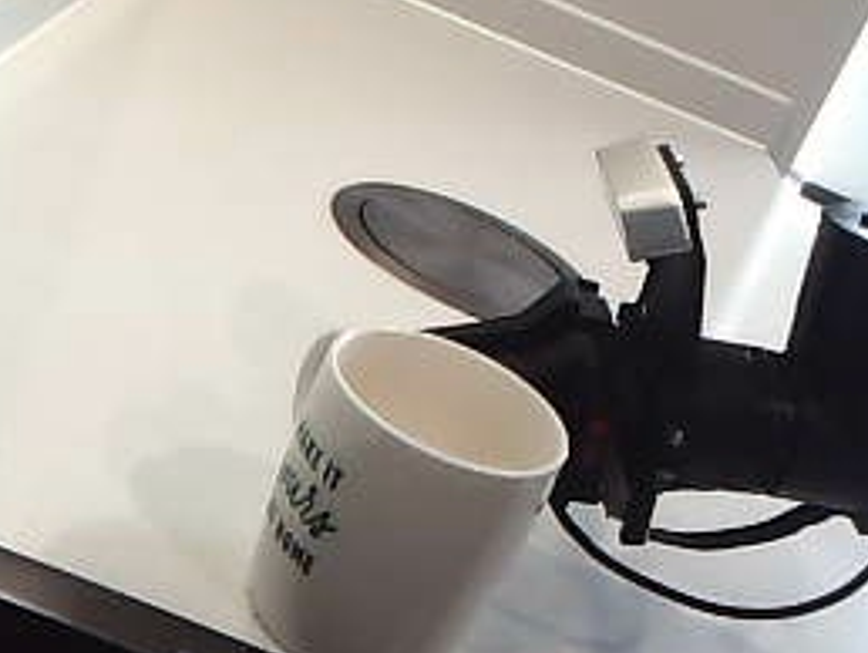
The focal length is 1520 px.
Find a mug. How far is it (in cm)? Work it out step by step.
Position in the image: (402, 503)
Edges: (279, 461), (512, 558)
Size in pixels = √((512 − 279)² + (558 − 461)²) = 252 px
Physical size ≈ 8.1 cm
Distance from the camera = focal length × physical size / size in pixels = 1520 × 8.1 / 252 = 48.9 cm
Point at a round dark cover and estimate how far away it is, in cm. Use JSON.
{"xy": [445, 237], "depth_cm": 88.1}
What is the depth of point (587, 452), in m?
0.57
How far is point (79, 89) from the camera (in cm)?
87.9
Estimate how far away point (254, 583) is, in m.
0.51
